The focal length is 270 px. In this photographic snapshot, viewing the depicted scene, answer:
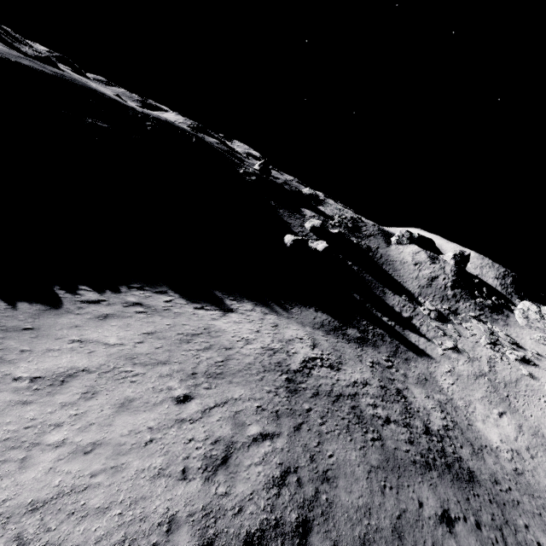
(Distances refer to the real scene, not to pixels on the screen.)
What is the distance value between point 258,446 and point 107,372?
634cm

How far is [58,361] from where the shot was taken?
9883 mm

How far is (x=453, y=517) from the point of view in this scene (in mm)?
12031

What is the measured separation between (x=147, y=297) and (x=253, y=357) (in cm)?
707

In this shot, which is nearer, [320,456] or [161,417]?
[161,417]

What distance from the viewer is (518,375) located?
29.9m

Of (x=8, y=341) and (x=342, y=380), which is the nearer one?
(x=8, y=341)

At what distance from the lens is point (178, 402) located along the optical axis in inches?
412

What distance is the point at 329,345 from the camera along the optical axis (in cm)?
2183

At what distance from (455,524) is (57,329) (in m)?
18.7

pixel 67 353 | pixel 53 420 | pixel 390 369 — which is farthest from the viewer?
pixel 390 369

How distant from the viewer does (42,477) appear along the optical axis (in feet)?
22.5

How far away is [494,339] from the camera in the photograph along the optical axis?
33656mm

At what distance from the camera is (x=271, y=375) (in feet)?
47.4

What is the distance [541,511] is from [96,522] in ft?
78.1

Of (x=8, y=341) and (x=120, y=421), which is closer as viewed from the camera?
(x=120, y=421)

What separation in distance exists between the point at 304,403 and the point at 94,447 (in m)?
8.99

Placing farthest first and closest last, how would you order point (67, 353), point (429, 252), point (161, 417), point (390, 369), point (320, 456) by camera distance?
point (429, 252)
point (390, 369)
point (320, 456)
point (67, 353)
point (161, 417)

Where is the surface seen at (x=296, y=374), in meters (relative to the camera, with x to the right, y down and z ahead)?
(1.35, 5.85, 15.66)

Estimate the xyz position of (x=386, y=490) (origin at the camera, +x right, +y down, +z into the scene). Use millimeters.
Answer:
(4732, 9057, 11344)

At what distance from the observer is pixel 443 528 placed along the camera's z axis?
36.7 ft

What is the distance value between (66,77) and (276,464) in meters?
47.1

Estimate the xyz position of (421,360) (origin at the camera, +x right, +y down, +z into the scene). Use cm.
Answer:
(1564, 918, 2867)
